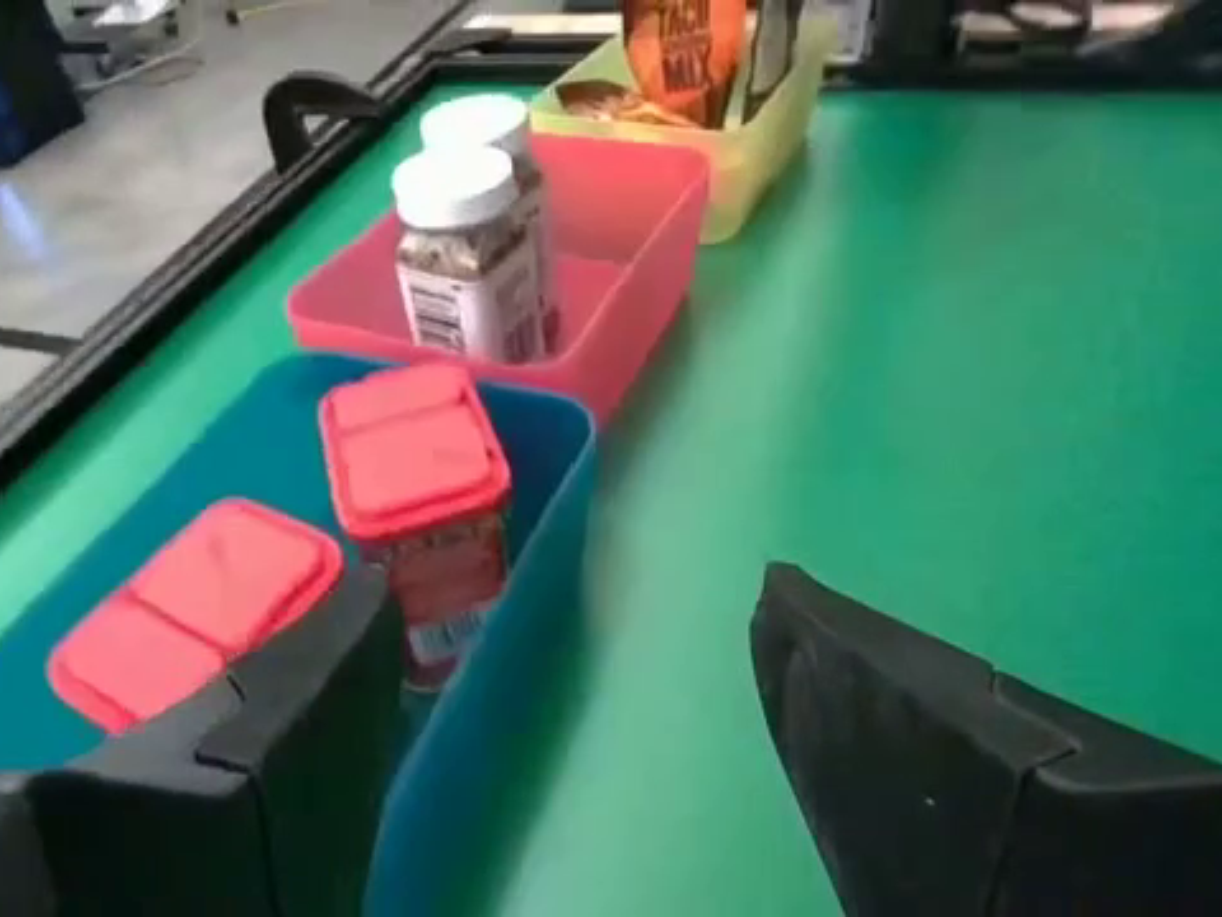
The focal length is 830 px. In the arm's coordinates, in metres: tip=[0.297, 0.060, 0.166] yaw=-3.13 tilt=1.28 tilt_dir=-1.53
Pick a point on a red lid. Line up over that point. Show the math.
Red lid: pixel (408, 436)
Going straight down, the gripper lands: below the image
Gap right in the image ≈ -0.044 m
Gap up in the image ≈ 0.129 m
Image right, in the arm's axes = (cos(yaw), sin(yaw)) = (cos(-3.13), sin(-3.13)) = (-1.000, -0.012)
Image up, in the arm's axes = (-sin(yaw), cos(yaw)) = (0.012, -1.000)
Move = gap right × image right + gap up × image up = -0.044 × (-1.000, -0.012) + 0.129 × (0.012, -1.000) = (0.046, -0.128) m
Goal = tip + move = (0.297, 0.060) + (0.046, -0.128) = (0.343, -0.068) m
Length of the move = √(0.046² + (-0.128)²) = 0.136 m
Lined up before moving (within 0.02 m)? 0.136 ≥ 0.02, so no
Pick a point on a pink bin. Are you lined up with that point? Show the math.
Pink bin: pixel (625, 187)
Going straight down, the gripper lands: below the image
Gap right in the image ≈ 0.052 m
Gap up in the image ≈ 0.383 m
Image right, in the arm's axes = (cos(yaw), sin(yaw)) = (cos(-3.13), sin(-3.13)) = (-1.000, -0.012)
Image up, in the arm's axes = (-sin(yaw), cos(yaw)) = (0.012, -1.000)
Move = gap right × image right + gap up × image up = 0.052 × (-1.000, -0.012) + 0.383 × (0.012, -1.000) = (-0.047, -0.384) m
Goal = tip + move = (0.297, 0.060) + (-0.047, -0.384) = (0.250, -0.324) m
Length of the move = √((-0.047)² + (-0.384)²) = 0.387 m
Lined up (within 0.02 m)? 0.387 ≥ 0.02, so no
